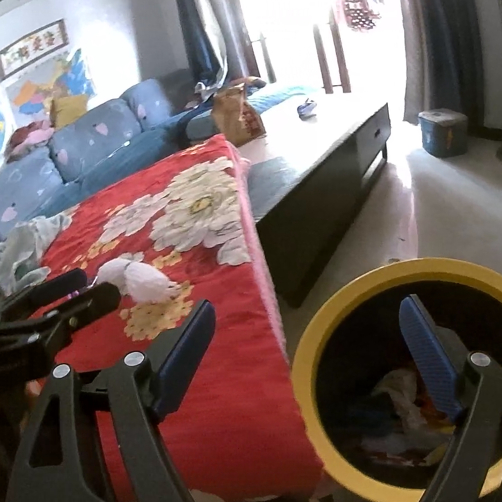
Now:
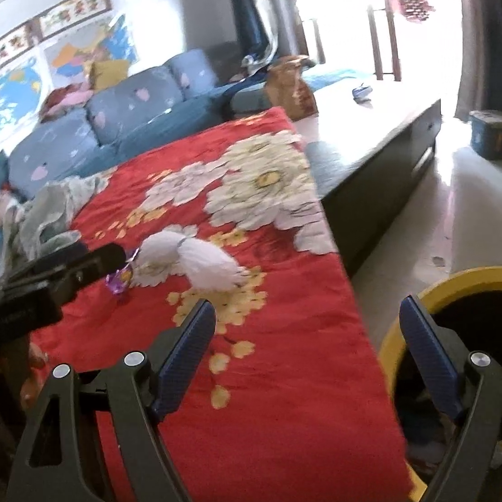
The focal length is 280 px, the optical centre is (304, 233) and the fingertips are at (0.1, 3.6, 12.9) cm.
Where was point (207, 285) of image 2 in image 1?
[145, 299]
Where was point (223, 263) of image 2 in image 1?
[156, 280]
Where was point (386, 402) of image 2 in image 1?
[288, 385]
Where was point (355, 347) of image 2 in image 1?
[259, 339]
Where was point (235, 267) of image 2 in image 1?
[167, 282]
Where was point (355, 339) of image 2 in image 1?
[260, 333]
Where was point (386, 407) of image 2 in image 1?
[286, 389]
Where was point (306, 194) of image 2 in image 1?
[230, 214]
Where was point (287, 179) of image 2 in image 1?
[215, 203]
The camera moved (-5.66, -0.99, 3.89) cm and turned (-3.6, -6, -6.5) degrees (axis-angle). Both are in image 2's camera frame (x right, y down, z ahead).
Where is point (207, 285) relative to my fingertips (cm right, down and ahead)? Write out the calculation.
In image 1: (145, 299)
Lens distortion: too large to triangulate
Depth by eye ≈ 21.7 cm
Right of the camera ≈ -7.9 cm
Down from the camera ≈ 4.3 cm
From the fingertips = (right, down, depth) − fingertips = (-7.9, 4.3, 21.7) − (0.1, 3.6, 12.9) = (-8.0, 0.7, 8.8) cm
Between the fingers? no
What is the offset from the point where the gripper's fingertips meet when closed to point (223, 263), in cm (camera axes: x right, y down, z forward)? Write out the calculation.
In image 1: (156, 280)
Lens distortion: too large to triangulate
Depth by eye ≈ 22.8 cm
Right of the camera ≈ -6.8 cm
Down from the camera ≈ 2.6 cm
From the fingertips = (right, down, depth) − fingertips = (-6.8, 2.6, 22.8) − (0.1, 3.6, 12.9) = (-6.9, -1.0, 9.9) cm
Between the fingers? no
